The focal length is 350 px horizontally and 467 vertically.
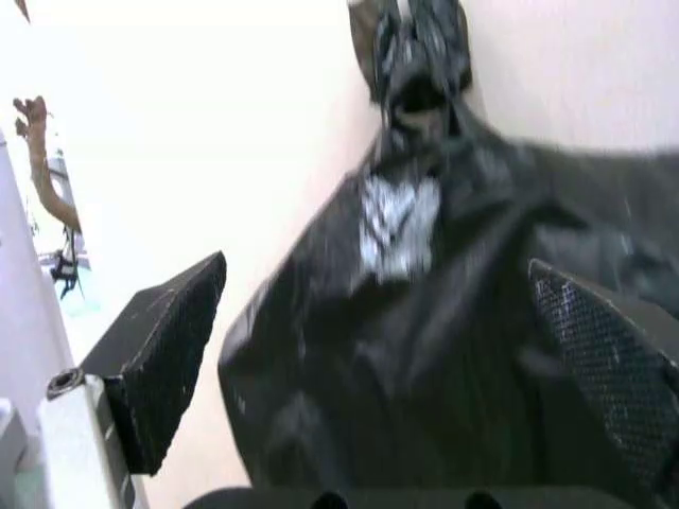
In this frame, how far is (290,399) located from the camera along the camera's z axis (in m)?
0.247

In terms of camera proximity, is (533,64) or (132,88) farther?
(132,88)

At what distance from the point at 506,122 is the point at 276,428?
0.747 feet

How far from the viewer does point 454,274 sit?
20.0 centimetres

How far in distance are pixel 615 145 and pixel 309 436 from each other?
239 millimetres

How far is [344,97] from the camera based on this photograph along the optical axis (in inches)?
11.07

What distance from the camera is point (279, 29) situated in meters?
0.299

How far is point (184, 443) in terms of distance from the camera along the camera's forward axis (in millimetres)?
488

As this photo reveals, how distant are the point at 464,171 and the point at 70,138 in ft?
1.772

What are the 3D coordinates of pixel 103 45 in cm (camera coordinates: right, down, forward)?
(-28.5, -19.5, 41.7)

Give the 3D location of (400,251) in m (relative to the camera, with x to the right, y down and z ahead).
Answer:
(0.040, -0.002, 0.214)

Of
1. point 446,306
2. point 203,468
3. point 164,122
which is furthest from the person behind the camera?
point 203,468

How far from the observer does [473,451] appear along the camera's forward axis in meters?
0.208

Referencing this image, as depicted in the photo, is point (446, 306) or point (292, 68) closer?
point (446, 306)

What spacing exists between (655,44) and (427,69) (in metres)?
0.123

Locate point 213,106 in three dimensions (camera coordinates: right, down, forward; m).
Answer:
(-0.125, -0.115, 0.350)

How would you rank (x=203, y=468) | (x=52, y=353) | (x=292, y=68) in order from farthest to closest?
(x=52, y=353), (x=203, y=468), (x=292, y=68)

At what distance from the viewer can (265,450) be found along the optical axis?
253 mm

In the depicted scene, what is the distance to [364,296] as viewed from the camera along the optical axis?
224 mm

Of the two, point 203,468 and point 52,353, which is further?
point 52,353

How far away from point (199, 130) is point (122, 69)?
0.448ft

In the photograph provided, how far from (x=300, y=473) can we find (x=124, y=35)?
0.410 metres

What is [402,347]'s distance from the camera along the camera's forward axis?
21.7 cm
